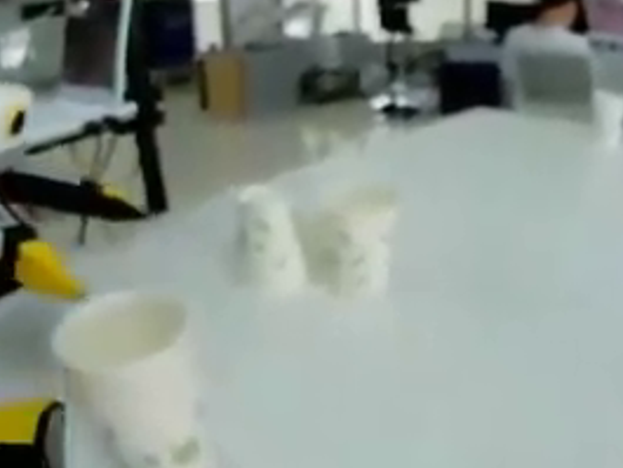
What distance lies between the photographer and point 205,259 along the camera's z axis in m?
0.522

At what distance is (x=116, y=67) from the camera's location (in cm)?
53.7

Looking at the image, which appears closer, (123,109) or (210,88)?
(123,109)

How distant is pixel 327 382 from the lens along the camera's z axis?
13.00 inches

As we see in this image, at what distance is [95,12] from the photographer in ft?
1.978

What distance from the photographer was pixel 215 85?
17.436 ft

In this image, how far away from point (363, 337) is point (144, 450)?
198mm

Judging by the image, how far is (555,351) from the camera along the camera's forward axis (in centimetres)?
32.3

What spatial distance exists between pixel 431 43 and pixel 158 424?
18.568 feet

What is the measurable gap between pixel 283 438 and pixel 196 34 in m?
5.987

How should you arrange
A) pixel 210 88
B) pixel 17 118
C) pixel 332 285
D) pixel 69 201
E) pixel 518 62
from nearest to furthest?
1. pixel 17 118
2. pixel 69 201
3. pixel 332 285
4. pixel 518 62
5. pixel 210 88

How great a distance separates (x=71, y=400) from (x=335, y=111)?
5244 millimetres

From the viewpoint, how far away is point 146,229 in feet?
2.011

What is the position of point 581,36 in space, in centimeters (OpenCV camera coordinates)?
(120.7, -87.4, 186.5)

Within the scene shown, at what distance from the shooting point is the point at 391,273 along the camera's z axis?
0.459 metres

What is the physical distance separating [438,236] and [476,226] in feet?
0.160

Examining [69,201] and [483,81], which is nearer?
[69,201]

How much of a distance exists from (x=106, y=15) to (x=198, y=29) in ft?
18.136

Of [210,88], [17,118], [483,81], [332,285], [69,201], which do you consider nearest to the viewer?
[17,118]

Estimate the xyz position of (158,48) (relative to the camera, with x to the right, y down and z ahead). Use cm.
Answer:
(-187.4, -219.6, 549.7)

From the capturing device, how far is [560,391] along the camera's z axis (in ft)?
0.934

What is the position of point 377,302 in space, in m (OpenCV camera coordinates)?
(0.055, 0.058, 0.416)

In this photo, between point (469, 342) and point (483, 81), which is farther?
point (483, 81)
